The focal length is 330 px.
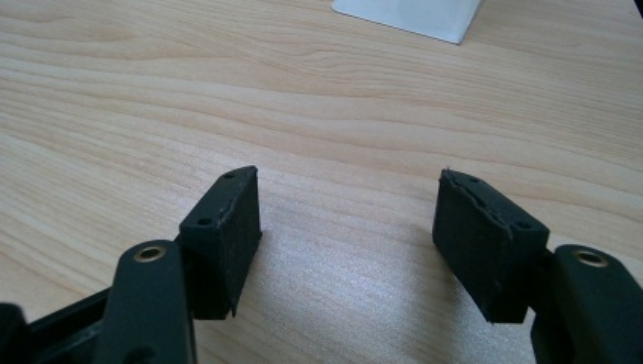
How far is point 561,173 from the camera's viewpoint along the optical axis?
0.411 ft

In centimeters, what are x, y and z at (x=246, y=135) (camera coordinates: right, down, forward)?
(-3.0, -1.9, 13.5)

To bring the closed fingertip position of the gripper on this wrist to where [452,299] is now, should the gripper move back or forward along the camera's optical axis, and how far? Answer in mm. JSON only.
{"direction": "back", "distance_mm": 18}

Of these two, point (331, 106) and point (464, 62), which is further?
point (464, 62)

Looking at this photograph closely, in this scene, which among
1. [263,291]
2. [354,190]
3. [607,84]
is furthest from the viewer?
[607,84]

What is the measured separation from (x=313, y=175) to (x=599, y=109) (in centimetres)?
13.6

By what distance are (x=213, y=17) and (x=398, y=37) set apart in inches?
4.36

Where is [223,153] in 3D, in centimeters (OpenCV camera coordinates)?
(-3.8, -1.1, 12.8)

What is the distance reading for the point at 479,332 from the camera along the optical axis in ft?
0.292

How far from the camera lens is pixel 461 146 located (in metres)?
0.133

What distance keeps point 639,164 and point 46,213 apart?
218 millimetres

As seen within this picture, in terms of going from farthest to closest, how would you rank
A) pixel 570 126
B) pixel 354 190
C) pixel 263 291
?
1. pixel 570 126
2. pixel 354 190
3. pixel 263 291

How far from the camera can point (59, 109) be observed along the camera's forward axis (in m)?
0.142

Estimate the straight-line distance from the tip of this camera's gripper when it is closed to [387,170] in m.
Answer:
0.023

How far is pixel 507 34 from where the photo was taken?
0.629 ft

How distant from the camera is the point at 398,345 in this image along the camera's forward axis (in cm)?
8.7

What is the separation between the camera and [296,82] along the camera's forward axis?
15.8 centimetres

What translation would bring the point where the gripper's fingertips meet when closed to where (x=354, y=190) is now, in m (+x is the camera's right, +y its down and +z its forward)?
(0.003, -0.003, 0.006)

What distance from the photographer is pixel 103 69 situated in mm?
162

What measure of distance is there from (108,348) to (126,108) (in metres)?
0.128

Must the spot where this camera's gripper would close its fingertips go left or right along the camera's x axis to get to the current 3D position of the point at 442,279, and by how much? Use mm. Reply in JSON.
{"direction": "right", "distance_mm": 27}

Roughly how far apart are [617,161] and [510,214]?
0.325ft

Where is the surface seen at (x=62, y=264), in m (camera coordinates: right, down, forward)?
(-0.078, 0.025, 0.098)

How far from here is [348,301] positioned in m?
0.094

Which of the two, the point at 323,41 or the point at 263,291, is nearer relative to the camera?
the point at 263,291

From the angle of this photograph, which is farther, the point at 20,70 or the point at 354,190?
the point at 20,70

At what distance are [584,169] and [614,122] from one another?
39mm
